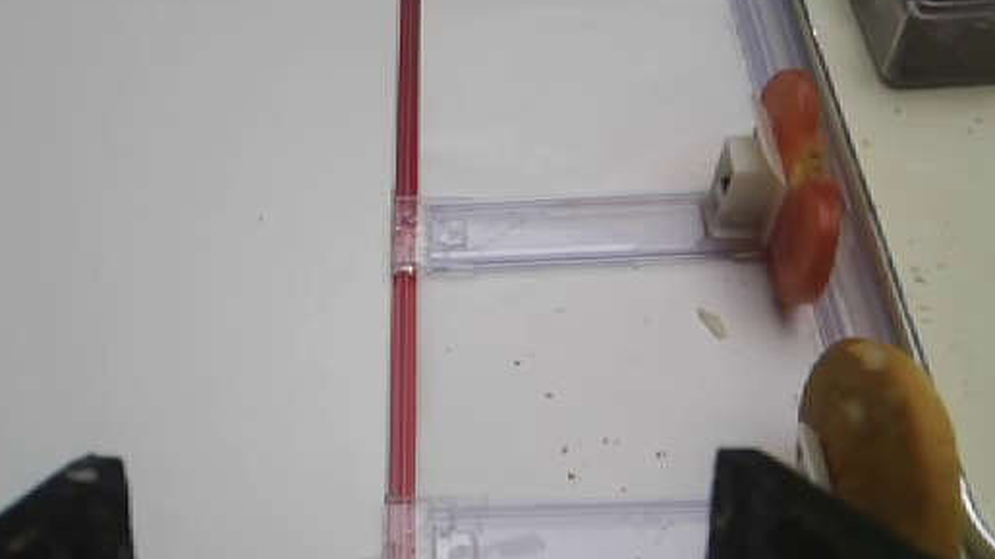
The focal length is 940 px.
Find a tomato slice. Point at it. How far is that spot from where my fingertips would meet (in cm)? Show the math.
Where the fingertips would meet: at (421, 518), depth ≈ 12.1 cm
Tomato slice: at (804, 238), depth ≈ 33.5 cm
Forward = object depth - fingertip depth = 33.5 - 12.1 = 21.4 cm
Right of the fingertips ≈ 13.6 cm
Down from the fingertips ≈ -4.9 cm
Distance = √(forward² + right² + down²) = √(21.4² + 13.6² + (-4.9)²) = 25.8 cm
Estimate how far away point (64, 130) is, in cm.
46.1
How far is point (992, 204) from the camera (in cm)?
39.1
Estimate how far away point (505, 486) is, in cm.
34.4
